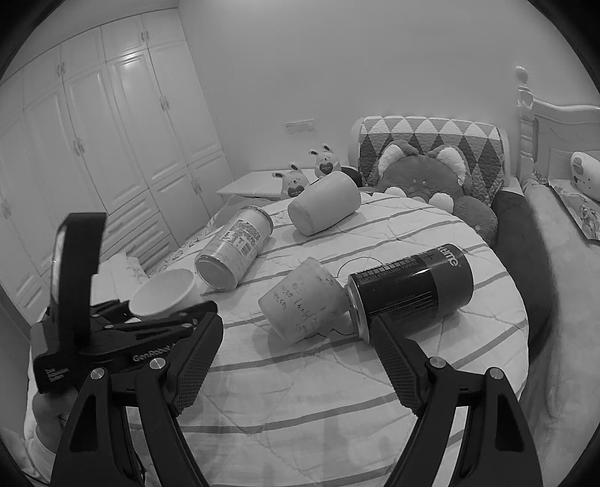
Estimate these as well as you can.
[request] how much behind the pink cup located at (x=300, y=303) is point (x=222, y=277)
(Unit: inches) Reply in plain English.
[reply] 3.6 in, approximately.
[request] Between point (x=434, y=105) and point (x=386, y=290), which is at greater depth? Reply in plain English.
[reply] That's point (x=434, y=105).
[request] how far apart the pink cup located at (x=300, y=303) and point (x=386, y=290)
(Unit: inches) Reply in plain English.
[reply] Around 2.8 in.
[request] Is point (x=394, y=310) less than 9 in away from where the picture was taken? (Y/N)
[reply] Y.
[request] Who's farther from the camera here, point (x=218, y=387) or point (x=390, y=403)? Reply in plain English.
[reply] Point (x=218, y=387) is more distant.
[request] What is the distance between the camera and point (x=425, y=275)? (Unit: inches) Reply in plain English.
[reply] About 6.5 in from the camera.
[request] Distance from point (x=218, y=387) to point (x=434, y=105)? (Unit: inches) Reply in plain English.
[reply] Around 48.6 in, point to point.
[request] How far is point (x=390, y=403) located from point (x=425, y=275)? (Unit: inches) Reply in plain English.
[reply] They're about 4.2 in apart.
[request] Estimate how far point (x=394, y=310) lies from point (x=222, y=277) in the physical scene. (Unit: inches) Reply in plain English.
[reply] It's about 8.2 in.
